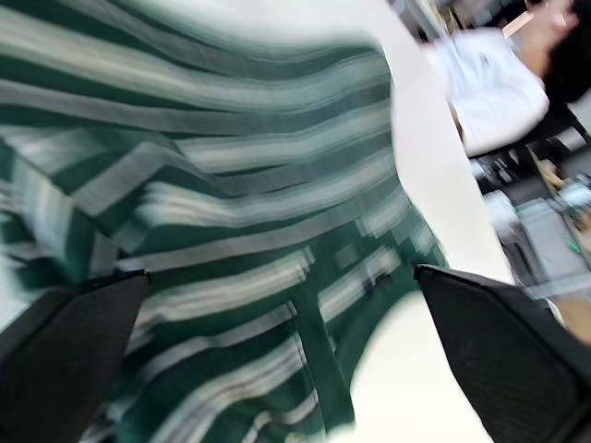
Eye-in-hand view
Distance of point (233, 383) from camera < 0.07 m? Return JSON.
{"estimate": false}

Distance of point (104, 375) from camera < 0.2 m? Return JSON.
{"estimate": true}

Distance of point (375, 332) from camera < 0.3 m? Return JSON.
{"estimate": true}

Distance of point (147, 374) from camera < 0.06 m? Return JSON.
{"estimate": false}

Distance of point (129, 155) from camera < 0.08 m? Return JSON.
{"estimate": false}

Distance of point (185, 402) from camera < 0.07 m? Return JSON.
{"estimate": false}

